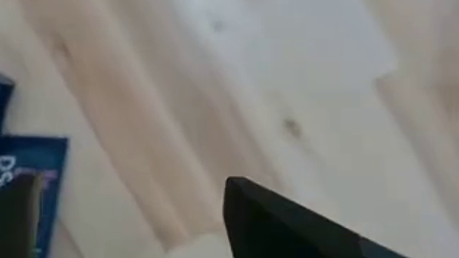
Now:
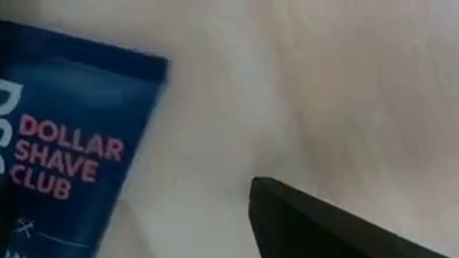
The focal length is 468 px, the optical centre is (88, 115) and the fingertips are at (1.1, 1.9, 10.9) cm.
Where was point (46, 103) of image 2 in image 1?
[26, 161]
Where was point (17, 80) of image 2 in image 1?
[13, 155]
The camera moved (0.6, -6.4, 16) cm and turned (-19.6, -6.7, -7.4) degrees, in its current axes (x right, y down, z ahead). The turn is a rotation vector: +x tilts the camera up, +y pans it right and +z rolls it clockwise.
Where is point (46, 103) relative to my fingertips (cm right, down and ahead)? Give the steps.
Same point in image 1: (26, 161)
Lens distortion: small
Without the rotation = (26, 161) rotated by (19.6, 6.7, 7.4) degrees = (86, -6)
Shift in y = -6 - 103 = -109 px
Pixels from centre = -6 - 115 = -121 px
Depth = (focal length * move down - pixels from centre * move ahead) / shift = (468 * (-6.4) - (-121) * 16) / (-109) = (-2995.2 - (-1936)) / (-109) = -1059.2 / (-109) = 9.7 cm
Right of the camera = (x - centre x) * depth / focal length = (46 - 88) * 9.7 / 468 = -0.9 cm
Down from the camera = (y - centre y) * depth / focal length = (103 - 115) * 9.7 / 468 = -0.2 cm
From the fingertips = (right, down, depth) - fingertips = (-0.9, -0.2, 9.7) - (1.1, 1.9, 10.9) = (-2.0, -2.1, -1.2) cm
Would closing now pinch that exact spot? no
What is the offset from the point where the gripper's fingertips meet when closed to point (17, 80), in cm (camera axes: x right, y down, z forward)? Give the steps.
Same point in image 1: (13, 155)
Lens distortion: small
Without the rotation = (13, 155) rotated by (19.6, 6.7, 7.4) degrees = (73, -14)
Shift in y = -14 - 80 = -94 px
Pixels from centre = -14 - 115 = -129 px
Depth = (focal length * move down - pixels from centre * move ahead) / shift = (468 * (-6.4) - (-129) * 16) / (-94) = (-2995.2 - (-2064)) / (-94) = -931.2 / (-94) = 9.9 cm
Right of the camera = (x - centre x) * depth / focal length = (17 - 88) * 9.9 / 468 = -1.5 cm
Down from the camera = (y - centre y) * depth / focal length = (80 - 115) * 9.9 / 468 = -0.7 cm
From the fingertips = (right, down, depth) - fingertips = (-1.5, -0.7, 9.9) - (1.1, 1.9, 10.9) = (-2.6, -2.6, -1.0) cm
Would closing now pinch that exact spot? no
